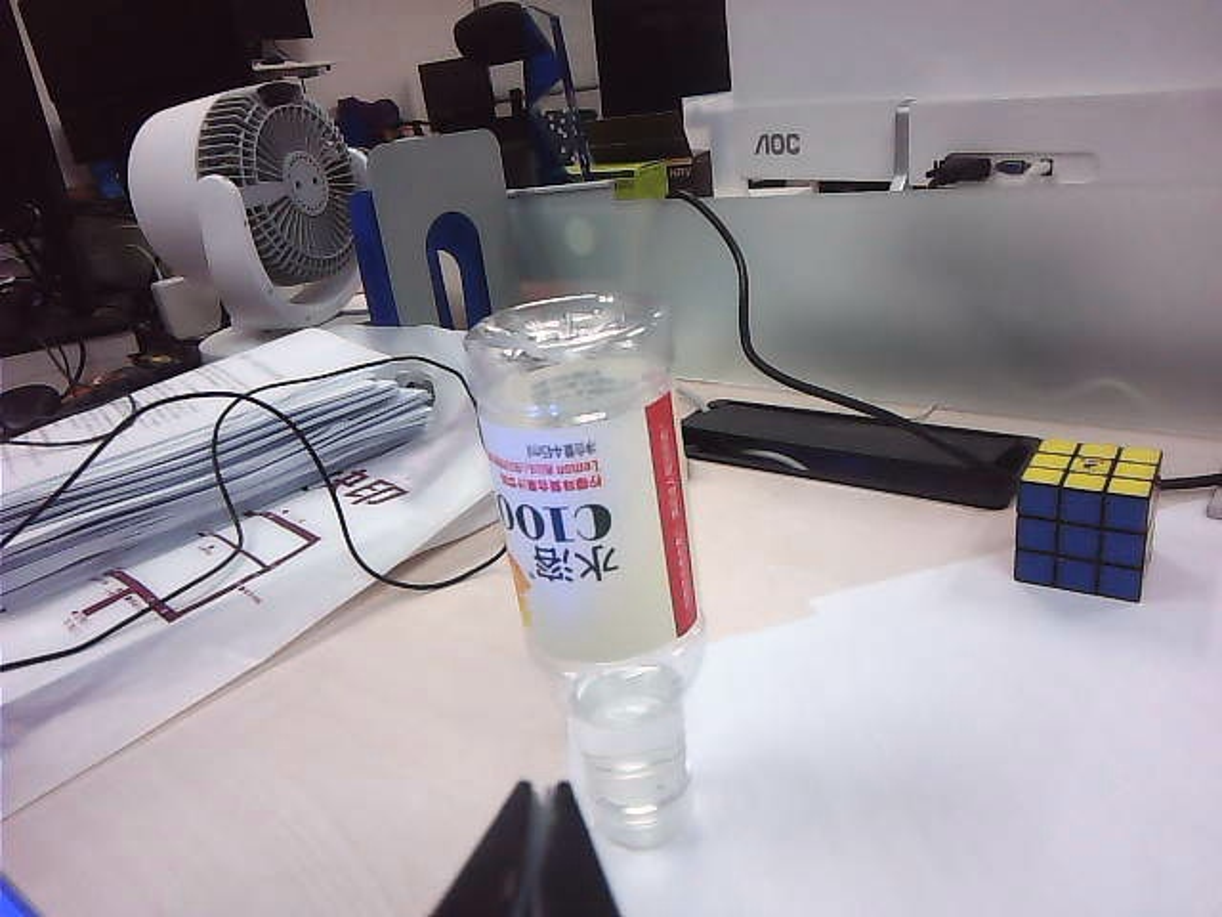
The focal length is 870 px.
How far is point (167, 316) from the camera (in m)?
1.08
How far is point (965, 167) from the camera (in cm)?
73.7
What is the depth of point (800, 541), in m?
0.52
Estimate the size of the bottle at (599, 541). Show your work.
Real size ≈ 20.2 cm
Edge pixels: (561, 299), (648, 845)
Apparent size = sqrt((648 - 561)^2 + (845 - 299)^2) = 553 px
